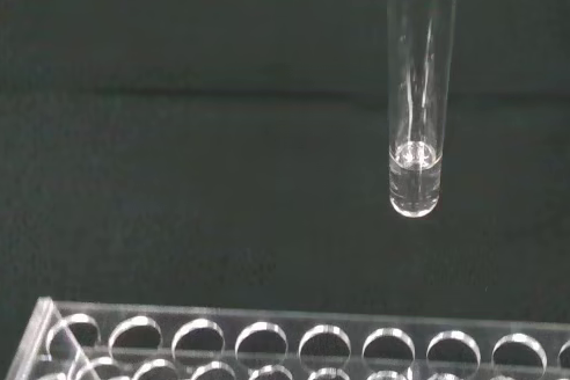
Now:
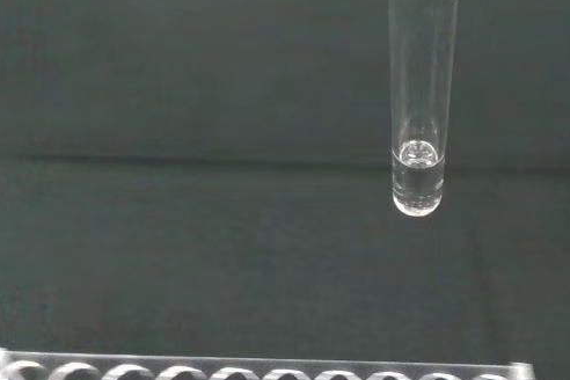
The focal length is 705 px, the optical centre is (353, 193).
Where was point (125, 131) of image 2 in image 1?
[190, 63]
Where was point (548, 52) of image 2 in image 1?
out of view
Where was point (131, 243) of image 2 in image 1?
[198, 185]
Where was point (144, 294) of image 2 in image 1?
[214, 242]
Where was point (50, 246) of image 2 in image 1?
[110, 188]
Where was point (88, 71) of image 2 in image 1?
out of view
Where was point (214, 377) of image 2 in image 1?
[298, 337]
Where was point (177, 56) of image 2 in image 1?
out of view
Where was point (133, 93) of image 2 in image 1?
[198, 21]
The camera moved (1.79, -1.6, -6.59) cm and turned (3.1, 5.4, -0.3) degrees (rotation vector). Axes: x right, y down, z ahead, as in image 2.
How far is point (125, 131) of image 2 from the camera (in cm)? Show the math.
Match in image 1: (190, 63)
Lens distortion: small
Without the rotation = (190, 63) rotated by (-3.1, -5.4, 0.3) degrees = (121, 98)
Parallax in y = 98 - 131 = -33 px
Pixels from centre = 98 - 193 = -95 px
Depth = (focal length × move down - pixels from centre × move ahead) / parallax = (705 × (-1.6) - (-95) × (-6.59)) / (-33) = (-1128 - 626.05) / (-33) = -1754.05 / (-33) = 53.2 cm
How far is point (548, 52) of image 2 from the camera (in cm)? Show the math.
Match in image 1: out of view, so can't triangulate
Depth ≈ 64.1 cm
